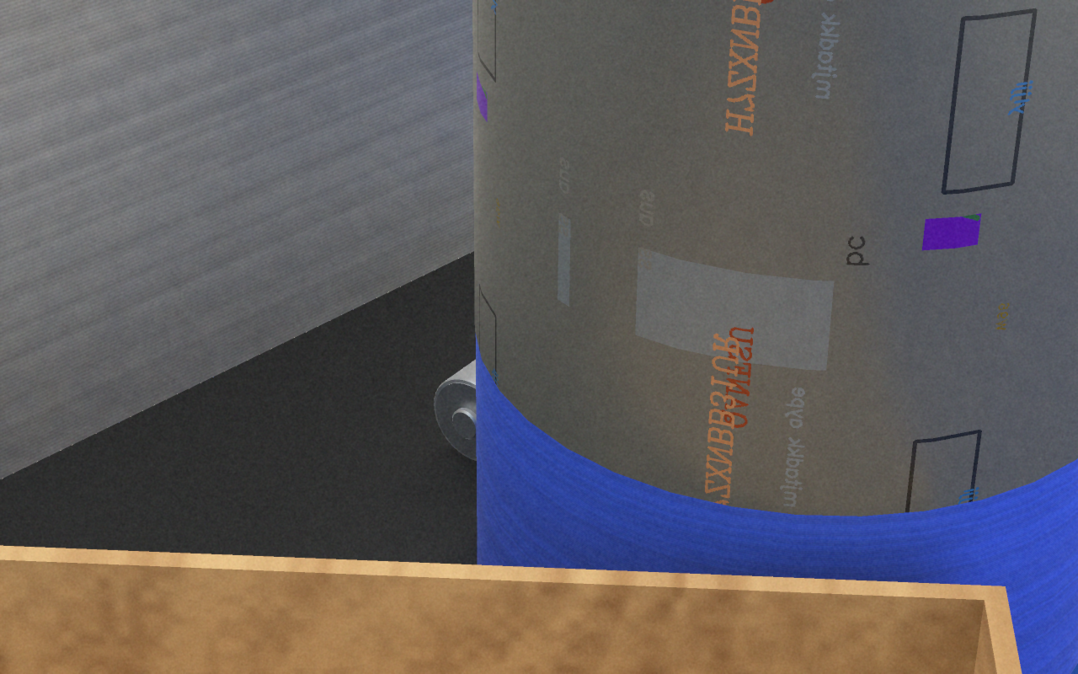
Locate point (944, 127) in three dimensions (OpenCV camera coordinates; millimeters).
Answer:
(43, -22, 246)

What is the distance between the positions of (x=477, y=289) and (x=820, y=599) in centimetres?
6.4

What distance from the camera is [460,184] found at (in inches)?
15.63

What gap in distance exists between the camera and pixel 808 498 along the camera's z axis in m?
0.271

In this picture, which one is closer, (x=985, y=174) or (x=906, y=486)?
(x=985, y=174)

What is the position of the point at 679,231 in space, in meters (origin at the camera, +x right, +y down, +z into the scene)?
(0.016, -0.012, 0.258)

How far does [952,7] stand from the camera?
23.9 centimetres

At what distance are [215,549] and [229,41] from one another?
0.076 meters

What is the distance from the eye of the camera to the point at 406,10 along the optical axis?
14.61 inches

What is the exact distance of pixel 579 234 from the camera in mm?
267

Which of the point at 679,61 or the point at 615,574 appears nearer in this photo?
the point at 679,61

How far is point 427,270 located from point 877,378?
15.0 cm

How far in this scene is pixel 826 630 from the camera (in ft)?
0.885

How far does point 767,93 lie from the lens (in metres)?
0.245

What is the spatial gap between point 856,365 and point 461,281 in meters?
0.145

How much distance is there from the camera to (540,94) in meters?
0.264

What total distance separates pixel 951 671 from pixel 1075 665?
0.152ft

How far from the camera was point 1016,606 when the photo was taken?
11.37 inches

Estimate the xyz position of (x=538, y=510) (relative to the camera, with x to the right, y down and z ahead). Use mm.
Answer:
(0, 22, 294)

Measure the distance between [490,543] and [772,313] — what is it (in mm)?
70
